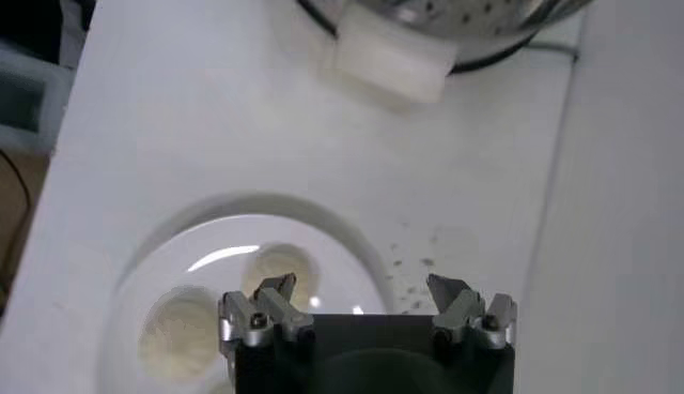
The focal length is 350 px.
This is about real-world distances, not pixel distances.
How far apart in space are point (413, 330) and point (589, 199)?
1.249 ft

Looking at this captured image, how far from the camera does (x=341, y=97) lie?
43.1 cm

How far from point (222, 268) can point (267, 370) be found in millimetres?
291

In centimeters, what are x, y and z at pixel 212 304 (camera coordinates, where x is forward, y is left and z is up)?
(39.6, 15.2, -12.0)

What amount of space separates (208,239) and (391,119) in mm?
261

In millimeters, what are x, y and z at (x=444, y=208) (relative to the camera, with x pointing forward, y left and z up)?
(457, -128, -13)

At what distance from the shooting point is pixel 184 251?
38.0 centimetres

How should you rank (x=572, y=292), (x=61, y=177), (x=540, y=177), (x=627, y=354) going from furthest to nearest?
1. (x=540, y=177)
2. (x=572, y=292)
3. (x=61, y=177)
4. (x=627, y=354)

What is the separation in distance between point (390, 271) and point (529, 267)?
0.200 meters

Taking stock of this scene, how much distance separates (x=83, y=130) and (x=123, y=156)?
0.159ft

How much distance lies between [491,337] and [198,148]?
363 mm

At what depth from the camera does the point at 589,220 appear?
0.413 metres

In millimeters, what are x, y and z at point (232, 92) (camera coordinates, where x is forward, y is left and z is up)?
(407, 132, 123)

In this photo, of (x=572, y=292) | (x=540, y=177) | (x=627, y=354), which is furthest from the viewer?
(x=540, y=177)

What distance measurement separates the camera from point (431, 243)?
1.490 ft

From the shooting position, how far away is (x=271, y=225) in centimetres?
39.5

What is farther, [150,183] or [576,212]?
[576,212]

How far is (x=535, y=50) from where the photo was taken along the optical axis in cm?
48.4

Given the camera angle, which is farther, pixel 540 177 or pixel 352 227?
pixel 540 177

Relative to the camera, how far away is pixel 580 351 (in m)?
0.380

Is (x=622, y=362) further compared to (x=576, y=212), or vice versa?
(x=576, y=212)

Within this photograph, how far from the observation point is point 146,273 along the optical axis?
0.370m

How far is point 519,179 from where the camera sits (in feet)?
1.567
